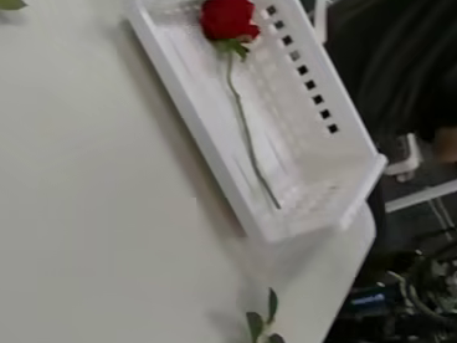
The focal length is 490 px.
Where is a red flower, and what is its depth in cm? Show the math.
Location: (231, 14)
Opposite edges: (200, 22), (252, 11)
Size in the image = sqrt((252 - 200)**2 + (22 - 11)**2) = 53 px
Real size ~ 7.5 cm
Depth = focal length * real size / size in the image = 490 * 7.5 / 53 = 69.3 cm
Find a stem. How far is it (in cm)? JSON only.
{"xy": [262, 179], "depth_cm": 67.6}
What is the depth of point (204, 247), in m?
0.55
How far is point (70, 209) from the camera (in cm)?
43.8
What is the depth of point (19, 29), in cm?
46.5
